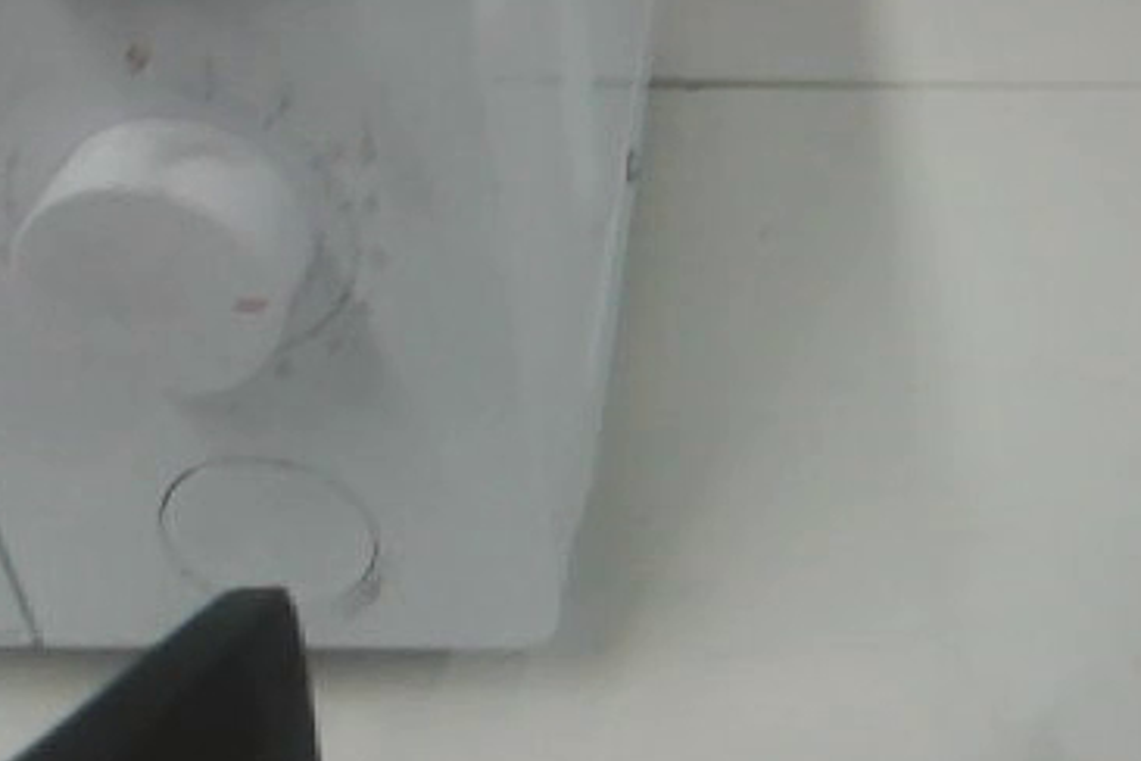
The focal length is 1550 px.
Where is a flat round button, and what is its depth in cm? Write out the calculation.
Position in the image: (266, 528)
Opposite edges: (160, 508), (378, 547)
Apparent size = √((378 - 160)² + (547 - 508)²) = 221 px
Real size ≈ 3.6 cm
Distance from the camera = focal length × real size / apparent size = 1550 × 3.6 / 221 = 25.2 cm
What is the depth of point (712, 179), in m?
0.44
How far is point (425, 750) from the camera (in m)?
0.27
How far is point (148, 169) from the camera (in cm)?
20.4
